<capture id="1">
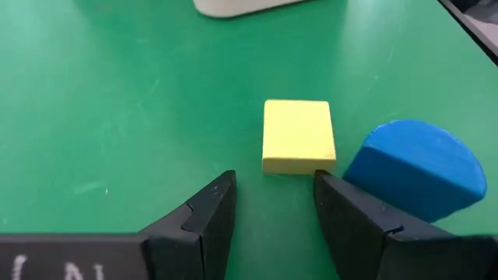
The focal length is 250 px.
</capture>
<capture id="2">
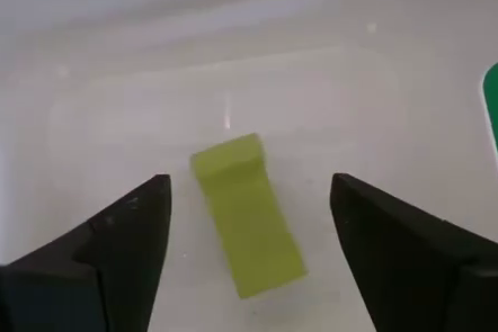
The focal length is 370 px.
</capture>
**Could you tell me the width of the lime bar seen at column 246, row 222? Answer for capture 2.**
2.9 cm.

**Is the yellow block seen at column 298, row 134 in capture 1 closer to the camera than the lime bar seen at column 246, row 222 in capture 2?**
Yes.

